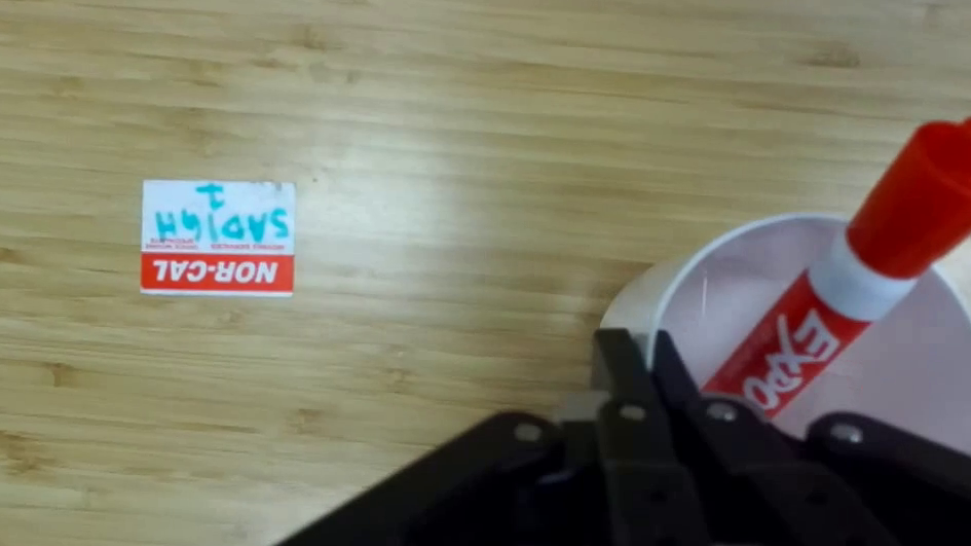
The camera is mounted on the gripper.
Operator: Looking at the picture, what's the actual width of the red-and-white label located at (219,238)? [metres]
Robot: 0.050 m
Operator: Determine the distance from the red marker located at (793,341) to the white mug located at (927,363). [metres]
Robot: 0.054 m
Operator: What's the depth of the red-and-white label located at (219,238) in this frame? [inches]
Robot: 9.9 in
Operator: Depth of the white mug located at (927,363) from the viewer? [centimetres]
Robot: 18.8 cm
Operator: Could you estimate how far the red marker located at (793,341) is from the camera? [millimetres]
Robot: 158 mm
